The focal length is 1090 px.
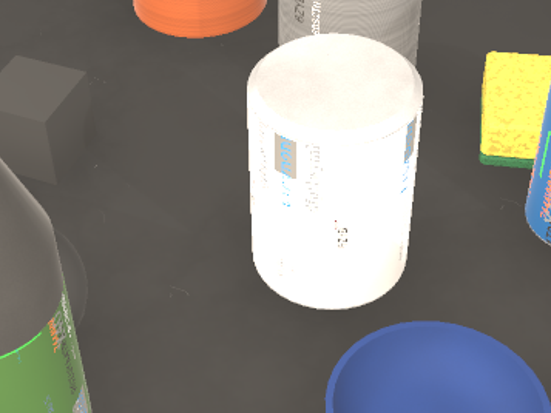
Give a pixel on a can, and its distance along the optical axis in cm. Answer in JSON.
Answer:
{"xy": [332, 168], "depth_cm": 44.4}

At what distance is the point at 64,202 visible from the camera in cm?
56.4

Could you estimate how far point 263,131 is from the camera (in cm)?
45.0

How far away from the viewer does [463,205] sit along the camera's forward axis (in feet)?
1.84

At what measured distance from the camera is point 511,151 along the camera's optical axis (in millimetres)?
571

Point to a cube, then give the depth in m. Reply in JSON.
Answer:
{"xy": [37, 117], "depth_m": 0.544}

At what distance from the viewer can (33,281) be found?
13.46 inches

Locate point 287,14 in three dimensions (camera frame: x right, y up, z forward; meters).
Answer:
(0.007, 0.103, 0.578)

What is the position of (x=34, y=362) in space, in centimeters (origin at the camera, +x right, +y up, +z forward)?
(-8.1, -5.3, 36.2)

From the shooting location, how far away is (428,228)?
54.9 centimetres

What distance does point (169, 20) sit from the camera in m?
0.66

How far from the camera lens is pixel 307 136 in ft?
1.43
